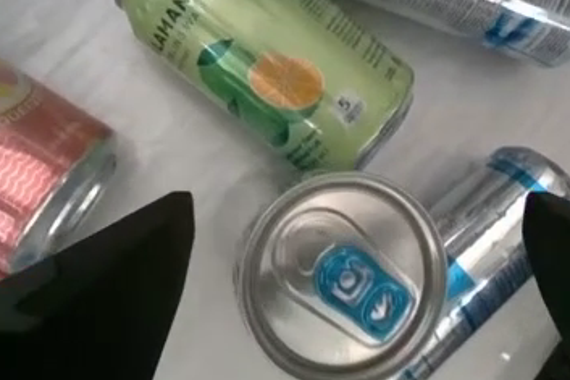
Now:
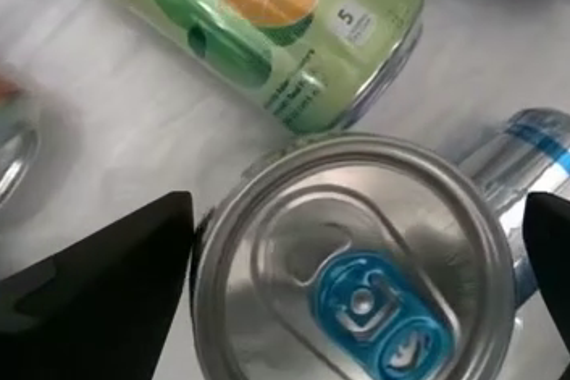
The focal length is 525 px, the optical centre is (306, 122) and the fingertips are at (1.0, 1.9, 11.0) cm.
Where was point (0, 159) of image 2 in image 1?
[92, 184]
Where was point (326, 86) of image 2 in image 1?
[335, 146]
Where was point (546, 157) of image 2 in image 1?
[519, 186]
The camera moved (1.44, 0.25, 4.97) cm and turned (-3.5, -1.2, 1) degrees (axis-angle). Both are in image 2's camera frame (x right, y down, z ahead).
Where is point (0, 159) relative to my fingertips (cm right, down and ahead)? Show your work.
In image 1: (92, 184)
Lens distortion: small
Corrected for the turn = (92, 184) rotated by (3.5, 1.2, -1) degrees = (107, 155)
Disparity in x = 107 − 0 = 107 px
Pixels from centre = 107 − 306 = -199 px
Depth = (focal length × move right − pixels from centre × move ahead) ÷ disparity = (525 × 1.44 − (-199) × 4.97) ÷ 107 = (756 − (-989.03)) ÷ 107 = 1745.03 ÷ 107 = 16.3 cm
Right of the camera = (x − centre x) × depth ÷ focal length = (0 − 306) × 16.3 ÷ 525 = -9.5 cm
Down from the camera = (y − centre y) × depth ÷ focal length = (159 − 122) × 16.3 ÷ 525 = 1.1 cm
From the fingertips = (right, down, depth) − fingertips = (-9.5, 1.1, 16.3) − (1.0, 1.9, 11.0) = (-10.5, -0.8, 5.3) cm
Would closing now pinch that exact spot? no
